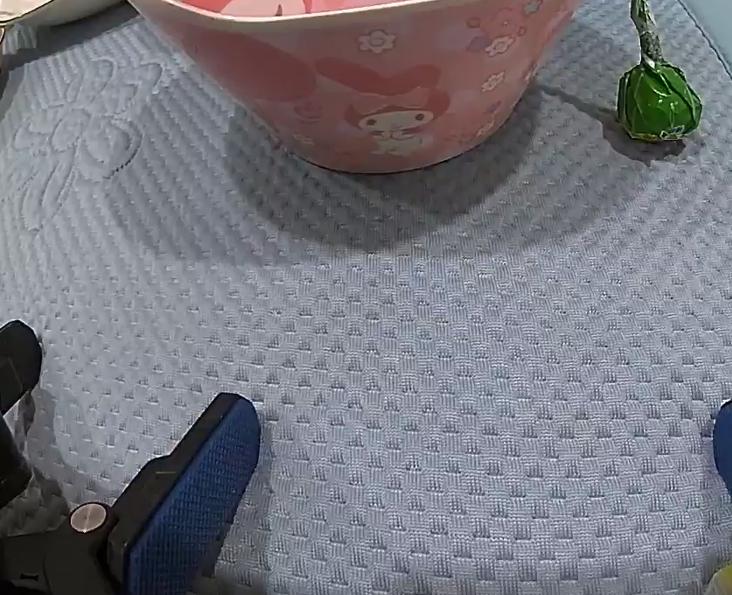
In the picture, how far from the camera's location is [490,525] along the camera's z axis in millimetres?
87

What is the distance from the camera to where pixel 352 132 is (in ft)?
0.391

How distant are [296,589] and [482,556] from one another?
0.034m

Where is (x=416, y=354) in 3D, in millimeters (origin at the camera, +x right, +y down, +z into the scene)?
(10, 12, 109)

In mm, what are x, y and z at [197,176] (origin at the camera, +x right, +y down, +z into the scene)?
(-52, -35, 154)

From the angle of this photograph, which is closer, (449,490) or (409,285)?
(449,490)

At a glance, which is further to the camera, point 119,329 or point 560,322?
point 119,329

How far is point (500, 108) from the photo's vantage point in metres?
0.124

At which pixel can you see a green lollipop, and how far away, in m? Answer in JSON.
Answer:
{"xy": [657, 97], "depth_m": 0.121}

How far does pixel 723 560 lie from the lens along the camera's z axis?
0.072 m

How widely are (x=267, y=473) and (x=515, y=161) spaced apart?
0.096 m

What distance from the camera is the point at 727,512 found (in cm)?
7.6

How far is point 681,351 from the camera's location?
9.5 cm

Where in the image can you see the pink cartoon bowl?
(353, 14)

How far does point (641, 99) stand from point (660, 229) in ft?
0.130

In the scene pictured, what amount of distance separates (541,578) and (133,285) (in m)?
0.118

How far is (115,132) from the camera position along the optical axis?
0.180m

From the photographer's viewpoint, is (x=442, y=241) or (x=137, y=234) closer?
(x=442, y=241)

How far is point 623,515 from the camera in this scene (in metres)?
0.082
